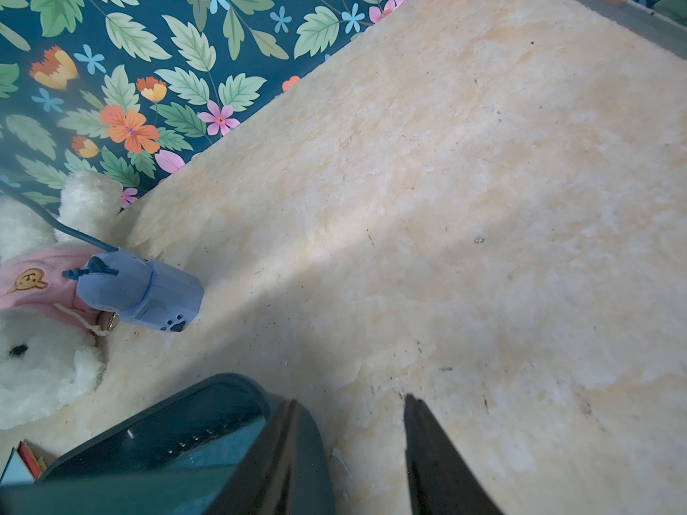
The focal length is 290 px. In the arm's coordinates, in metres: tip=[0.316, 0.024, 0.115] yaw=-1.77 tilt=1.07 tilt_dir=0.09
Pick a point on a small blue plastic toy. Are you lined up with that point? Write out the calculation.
Small blue plastic toy: at (139, 289)
Spot straight below the gripper: (425, 425)
Error right in the picture ≈ -0.234 m
Error up in the picture ≈ 0.103 m
Picture right, in the arm's axes = (cos(yaw), sin(yaw)) = (cos(-1.77), sin(-1.77)) = (-0.198, -0.980)
Picture up, in the arm's axes = (-sin(yaw), cos(yaw)) = (0.980, -0.198)
Move = error right × picture right + error up × picture up = -0.234 × (-0.198, -0.980) + 0.103 × (0.980, -0.198) = (0.147, 0.209) m
Goal = tip + move = (0.316, 0.024) + (0.147, 0.209) = (0.463, 0.233) m
Distance to move = √(0.147² + 0.209²) = 0.256 m
Lined up (within 0.02 m)? 0.256 ≥ 0.02, so no
